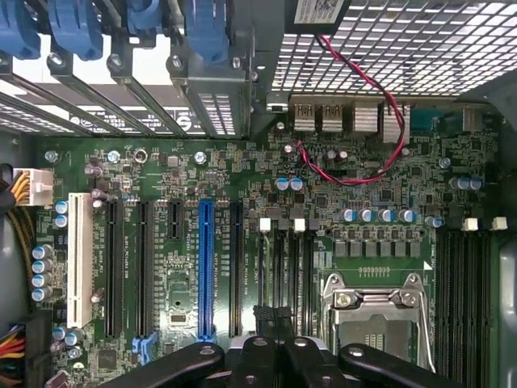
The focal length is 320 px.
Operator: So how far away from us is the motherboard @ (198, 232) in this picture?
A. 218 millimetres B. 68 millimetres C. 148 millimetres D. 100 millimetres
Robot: A.
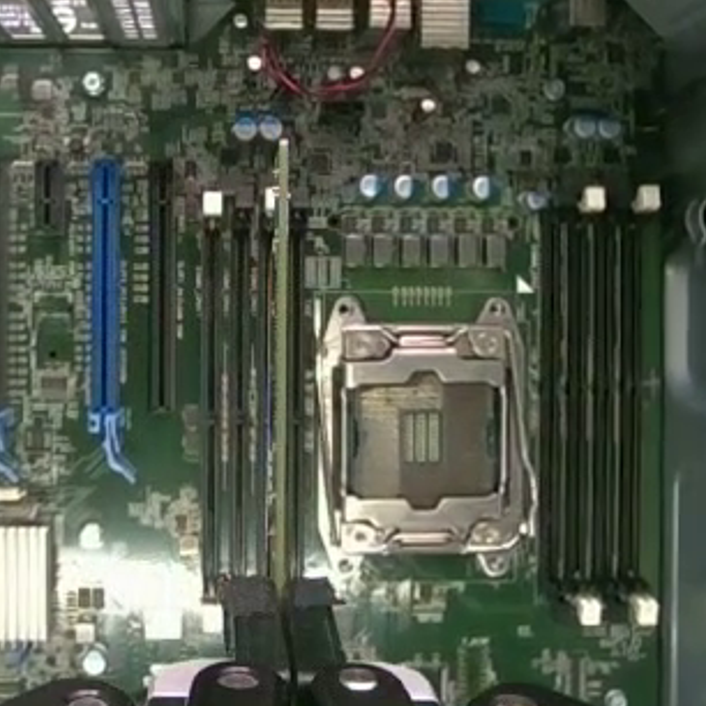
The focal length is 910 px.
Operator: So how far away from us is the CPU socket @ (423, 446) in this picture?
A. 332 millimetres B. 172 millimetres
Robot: A.
